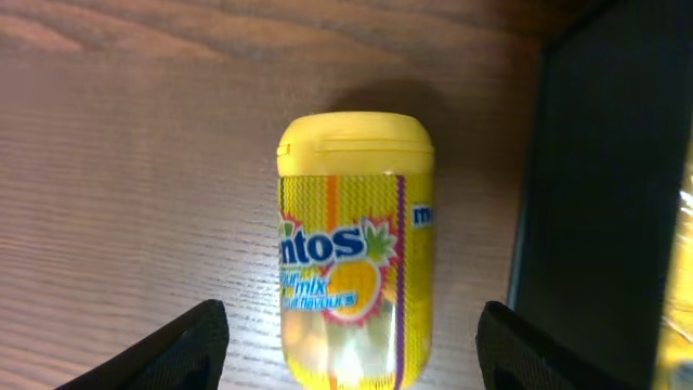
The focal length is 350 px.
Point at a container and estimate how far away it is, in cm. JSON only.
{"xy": [354, 156], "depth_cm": 10.6}
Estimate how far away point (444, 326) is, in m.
0.159
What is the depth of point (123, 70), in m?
0.168
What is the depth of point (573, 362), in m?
0.063
